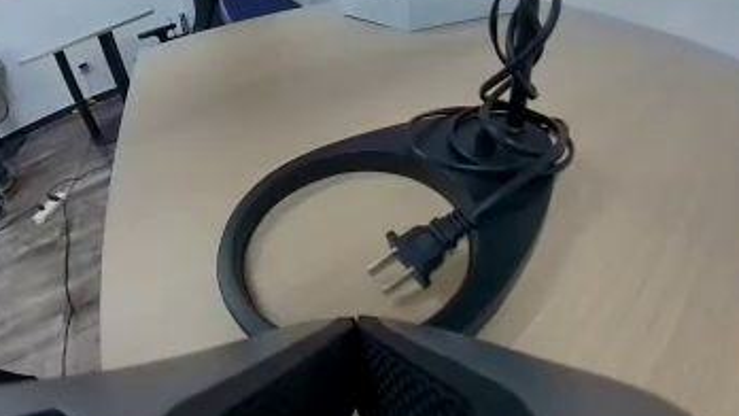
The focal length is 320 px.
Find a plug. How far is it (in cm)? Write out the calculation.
Position in the image: (425, 245)
Endpoints: (397, 233), (439, 266)
Size in the image = √((439 − 397)² + (266 − 233)²) = 53 px
Physical size ≈ 2.4 cm
Depth = focal length × physical size / size in the image = 320 × 2.4 / 53 = 14.5 cm
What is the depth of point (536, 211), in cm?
15.1
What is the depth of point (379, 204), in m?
0.19
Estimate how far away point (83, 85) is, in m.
2.24
